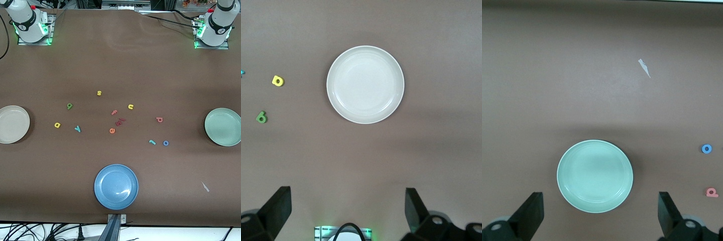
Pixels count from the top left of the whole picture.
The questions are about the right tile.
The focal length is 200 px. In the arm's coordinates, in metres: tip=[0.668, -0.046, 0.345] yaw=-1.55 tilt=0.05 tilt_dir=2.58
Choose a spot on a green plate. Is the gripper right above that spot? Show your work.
Green plate: at (595, 175)
Going straight down, the gripper lands at: (613, 128)
Gap right in the picture ≈ -0.052 m
Gap up in the picture ≈ -0.126 m
Picture right, in the arm's axes = (cos(yaw), sin(yaw)) = (cos(-1.55), sin(-1.55)) = (0.021, -1.000)
Picture up, in the arm's axes = (-sin(yaw), cos(yaw)) = (1.000, 0.021)
Move = gap right × picture right + gap up × picture up = -0.052 × (0.021, -1.000) + (-0.126) × (1.000, 0.021) = (-0.127, 0.049) m
Goal = tip + move = (0.668, -0.046) + (-0.127, 0.049) = (0.541, 0.003) m
Length of the move = √((-0.127)² + 0.049²) = 0.136 m
Lined up (within 0.02 m)? 0.136 ≥ 0.02, so no
